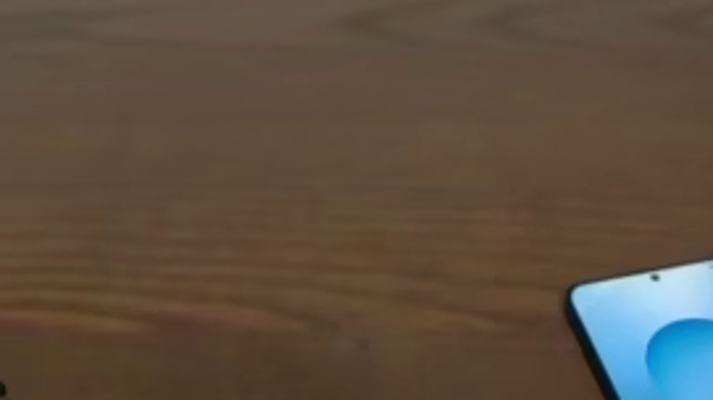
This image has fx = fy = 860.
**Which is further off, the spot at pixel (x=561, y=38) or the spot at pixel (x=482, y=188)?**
The spot at pixel (x=561, y=38).

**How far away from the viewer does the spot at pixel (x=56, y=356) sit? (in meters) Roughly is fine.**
0.33m.

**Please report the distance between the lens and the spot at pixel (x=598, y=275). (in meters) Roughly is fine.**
0.34m.

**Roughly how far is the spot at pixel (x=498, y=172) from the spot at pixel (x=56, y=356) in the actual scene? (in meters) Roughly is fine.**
0.20m.

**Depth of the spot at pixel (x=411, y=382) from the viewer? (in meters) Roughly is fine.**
0.31m.

